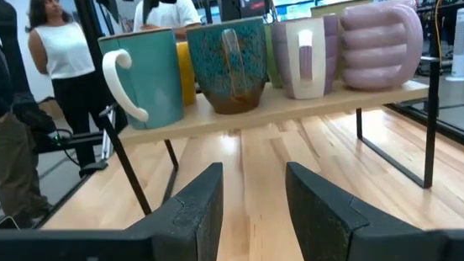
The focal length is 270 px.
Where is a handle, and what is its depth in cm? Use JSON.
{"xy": [400, 10], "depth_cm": 30.0}
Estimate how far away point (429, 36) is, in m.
4.185
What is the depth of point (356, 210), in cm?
6.7
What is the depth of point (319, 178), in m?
0.089
